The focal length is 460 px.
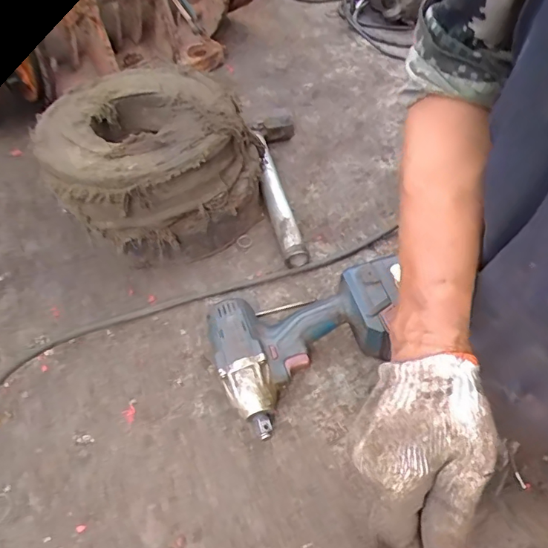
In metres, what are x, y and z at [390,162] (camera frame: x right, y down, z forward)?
(0.187, -0.178, 0.746)

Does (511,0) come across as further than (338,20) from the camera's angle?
No

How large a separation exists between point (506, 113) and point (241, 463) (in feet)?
1.268

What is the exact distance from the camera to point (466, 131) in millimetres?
335

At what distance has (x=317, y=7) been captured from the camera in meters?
1.001

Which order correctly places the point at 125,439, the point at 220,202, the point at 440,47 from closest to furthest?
1. the point at 440,47
2. the point at 125,439
3. the point at 220,202

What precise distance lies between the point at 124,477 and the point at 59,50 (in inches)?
31.91

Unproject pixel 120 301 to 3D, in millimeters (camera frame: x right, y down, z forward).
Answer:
(-194, 35, 589)

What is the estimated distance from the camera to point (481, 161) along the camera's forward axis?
335 millimetres

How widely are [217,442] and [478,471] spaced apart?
277 millimetres

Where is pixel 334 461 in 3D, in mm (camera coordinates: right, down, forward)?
(61, 188, 466)

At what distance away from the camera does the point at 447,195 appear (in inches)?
13.43

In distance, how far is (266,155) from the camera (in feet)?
2.260

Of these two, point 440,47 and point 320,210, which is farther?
point 320,210

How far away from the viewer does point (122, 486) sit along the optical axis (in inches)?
17.95

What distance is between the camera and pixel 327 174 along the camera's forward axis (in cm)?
73.2

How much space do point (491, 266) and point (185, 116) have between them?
419mm

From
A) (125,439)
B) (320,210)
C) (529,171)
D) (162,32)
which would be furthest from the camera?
(162,32)

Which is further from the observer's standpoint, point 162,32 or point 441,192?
point 162,32

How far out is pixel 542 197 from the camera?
0.244 metres

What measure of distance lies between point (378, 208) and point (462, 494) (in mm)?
470

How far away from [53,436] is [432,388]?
0.396 m

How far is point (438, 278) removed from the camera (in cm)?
33.3
